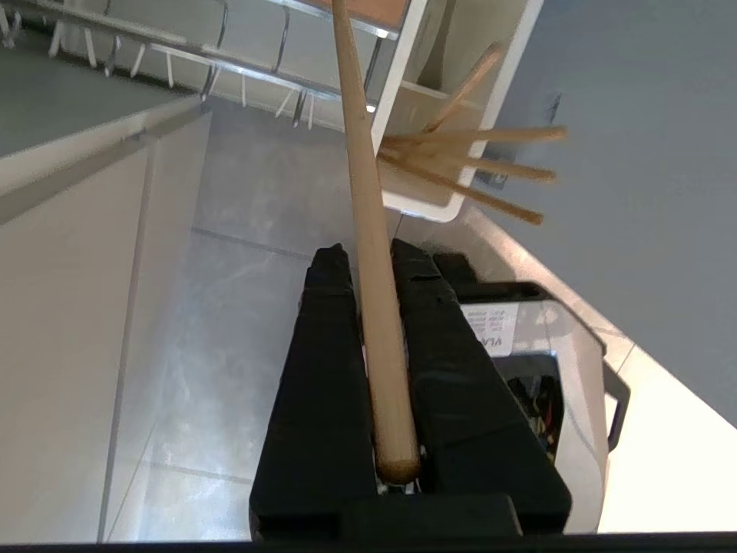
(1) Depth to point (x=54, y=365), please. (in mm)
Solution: ~355 mm
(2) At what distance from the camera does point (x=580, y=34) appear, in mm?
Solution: ~479 mm
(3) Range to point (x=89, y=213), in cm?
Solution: ~35.3 cm
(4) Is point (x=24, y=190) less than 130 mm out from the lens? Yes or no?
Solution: no
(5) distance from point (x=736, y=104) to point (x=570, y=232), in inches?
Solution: ~6.1 in
